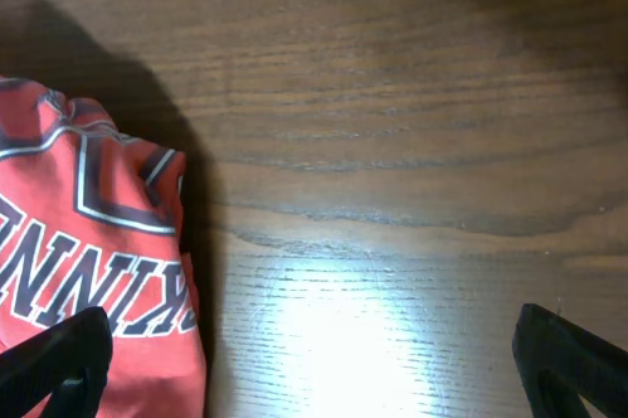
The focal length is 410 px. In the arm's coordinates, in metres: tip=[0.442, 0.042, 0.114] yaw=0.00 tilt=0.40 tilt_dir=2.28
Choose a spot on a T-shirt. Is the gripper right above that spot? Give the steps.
T-shirt: pixel (45, 208)
Where the gripper would land: (374, 227)
Gap right in the picture ≈ -0.144 m
Gap up in the picture ≈ 0.013 m
Picture right, in the arm's axes = (cos(yaw), sin(yaw)) = (cos(0.00), sin(0.00)) = (1.000, 0.000)
Picture up, in the arm's axes = (-sin(yaw), cos(yaw)) = (0.000, 1.000)
Move = gap right × picture right + gap up × picture up = -0.144 × (1.000, 0.000) + 0.013 × (0.000, 1.000) = (-0.144, 0.013) m
Target = tip + move = (0.442, 0.042) + (-0.144, 0.013) = (0.298, 0.055) m
Distance to move = √((-0.144)² + 0.013²) = 0.145 m
Lined up (within 0.02 m)? 0.145 ≥ 0.02, so no
